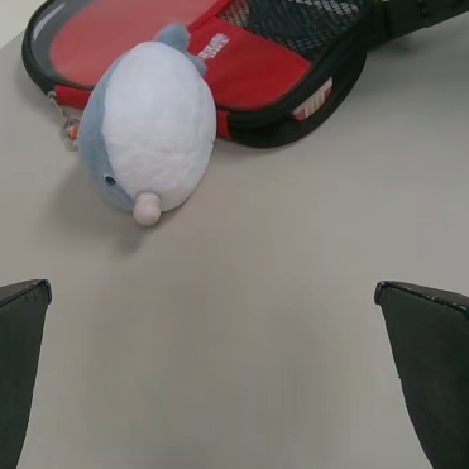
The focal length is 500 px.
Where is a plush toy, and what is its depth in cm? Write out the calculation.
Pixel: (147, 125)
Edges: (113, 63), (193, 190)
Size in the image = √((193 − 113)² + (190 − 63)²) = 150 px
Actual size ≈ 7.3 cm
Distance = focal length × actual size / size in the image = 500 × 7.3 / 150 = 24.3 cm
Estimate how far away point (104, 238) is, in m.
0.268
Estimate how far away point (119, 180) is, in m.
0.233
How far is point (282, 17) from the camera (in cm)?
30.2
